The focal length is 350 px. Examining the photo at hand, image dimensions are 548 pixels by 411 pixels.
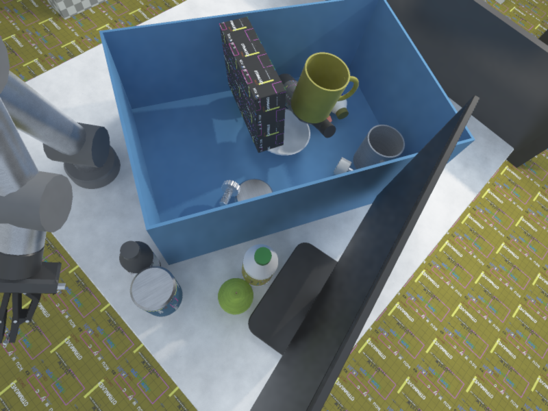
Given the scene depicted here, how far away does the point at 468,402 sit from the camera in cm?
137.1

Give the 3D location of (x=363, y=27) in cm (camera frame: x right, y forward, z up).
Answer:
(21.8, 84.6, 43.6)

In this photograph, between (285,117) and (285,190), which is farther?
(285,117)

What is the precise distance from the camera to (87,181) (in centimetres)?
71.2

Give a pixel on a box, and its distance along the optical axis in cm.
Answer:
(254,83), 60.3 cm

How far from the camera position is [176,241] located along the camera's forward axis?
0.587m

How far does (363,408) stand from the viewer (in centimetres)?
131.4

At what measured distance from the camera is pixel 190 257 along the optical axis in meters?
0.702

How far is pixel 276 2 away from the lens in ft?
3.421

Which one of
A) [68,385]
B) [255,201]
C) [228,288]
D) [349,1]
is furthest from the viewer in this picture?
[68,385]

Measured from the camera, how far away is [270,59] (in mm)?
837

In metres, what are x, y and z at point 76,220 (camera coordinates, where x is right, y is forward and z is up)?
(-0.406, 0.711, -0.032)

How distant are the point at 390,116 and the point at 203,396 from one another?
738 mm

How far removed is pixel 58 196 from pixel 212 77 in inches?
18.88

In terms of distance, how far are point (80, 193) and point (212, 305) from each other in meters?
0.369

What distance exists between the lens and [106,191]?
744 mm

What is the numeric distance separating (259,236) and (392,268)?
43.0 centimetres

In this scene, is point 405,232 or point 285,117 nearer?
point 405,232

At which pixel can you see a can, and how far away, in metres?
(156, 291), 0.574 metres

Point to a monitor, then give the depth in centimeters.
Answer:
(344,285), 45.4 centimeters

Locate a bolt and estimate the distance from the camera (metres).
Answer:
[229,191], 0.711 metres
